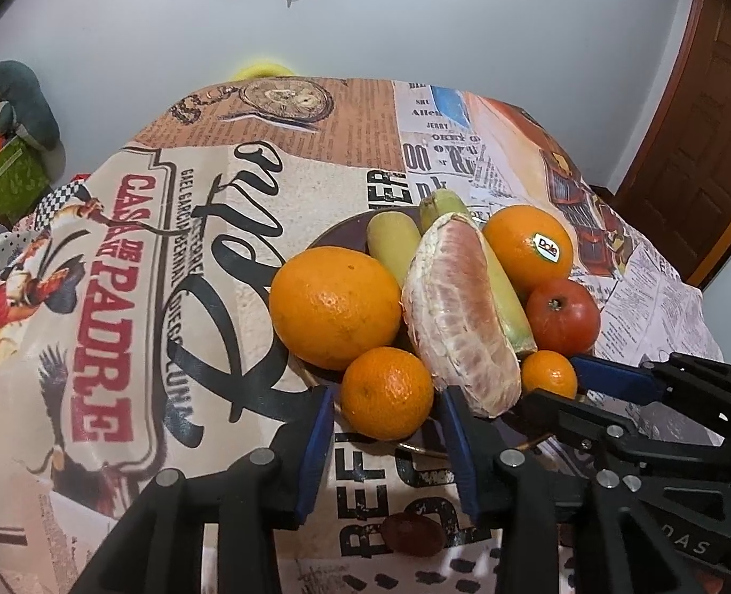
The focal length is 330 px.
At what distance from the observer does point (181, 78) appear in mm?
832

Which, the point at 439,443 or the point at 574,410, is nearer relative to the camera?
the point at 574,410

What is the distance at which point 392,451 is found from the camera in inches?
5.69

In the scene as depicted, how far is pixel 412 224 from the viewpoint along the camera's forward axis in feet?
0.69

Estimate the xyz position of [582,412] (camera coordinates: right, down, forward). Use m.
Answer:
(0.085, 0.045, 0.103)

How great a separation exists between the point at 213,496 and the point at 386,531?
8.2 cm

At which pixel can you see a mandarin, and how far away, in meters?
(387, 391), 0.116 meters

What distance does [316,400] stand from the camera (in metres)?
0.11

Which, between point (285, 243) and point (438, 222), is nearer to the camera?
point (438, 222)

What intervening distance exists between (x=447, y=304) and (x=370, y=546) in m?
0.11

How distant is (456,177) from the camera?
33.7cm

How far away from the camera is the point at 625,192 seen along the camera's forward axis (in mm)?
1563

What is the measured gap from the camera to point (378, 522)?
122mm

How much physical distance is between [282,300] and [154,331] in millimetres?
102

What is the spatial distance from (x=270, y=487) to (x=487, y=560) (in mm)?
114

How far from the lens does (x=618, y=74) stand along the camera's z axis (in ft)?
3.46

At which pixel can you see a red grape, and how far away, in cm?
[410,535], 10.9 cm

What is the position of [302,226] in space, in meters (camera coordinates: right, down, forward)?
(-0.050, -0.055, 0.251)

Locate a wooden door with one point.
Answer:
(708, 127)

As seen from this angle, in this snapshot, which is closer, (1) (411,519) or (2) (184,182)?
(1) (411,519)
